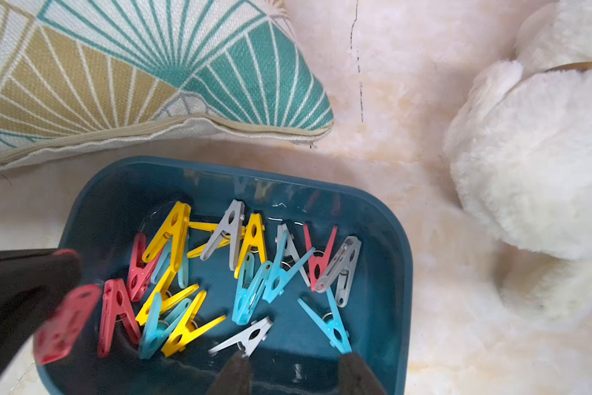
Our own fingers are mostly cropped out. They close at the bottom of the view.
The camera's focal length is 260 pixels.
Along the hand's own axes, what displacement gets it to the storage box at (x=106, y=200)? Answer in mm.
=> 152 to the left, 12 up, 134 forward
